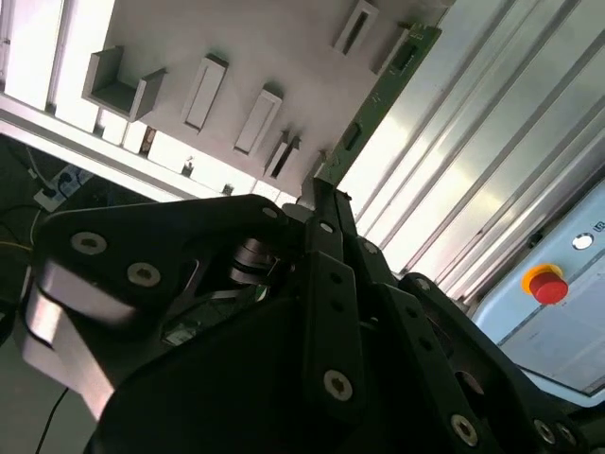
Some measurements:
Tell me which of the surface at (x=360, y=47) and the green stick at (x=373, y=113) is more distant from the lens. surface at (x=360, y=47)
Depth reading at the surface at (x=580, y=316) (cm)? 38.2
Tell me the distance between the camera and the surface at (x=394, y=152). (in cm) 32.6
